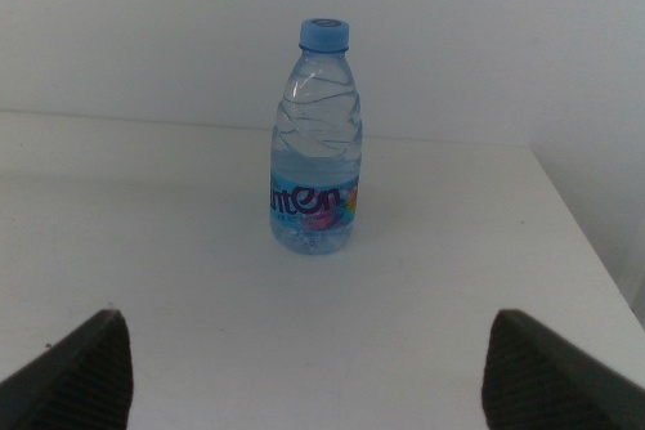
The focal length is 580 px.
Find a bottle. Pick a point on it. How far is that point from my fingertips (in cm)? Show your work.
Where the fingertips would meet: at (305, 358), depth ≈ 11.9 cm
Bottle: at (317, 131), depth ≈ 39.1 cm
Forward = object depth - fingertip depth = 39.1 - 11.9 = 27.2 cm
Right of the fingertips ≈ 2.5 cm
Down from the fingertips ≈ -7.9 cm
Straight-line distance = sqrt(forward^2 + right^2 + down^2) = sqrt(27.2^2 + 2.5^2 + (-7.9)^2) = 28.4 cm
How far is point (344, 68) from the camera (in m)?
0.39
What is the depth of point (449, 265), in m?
0.43
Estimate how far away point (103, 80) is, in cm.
62.9
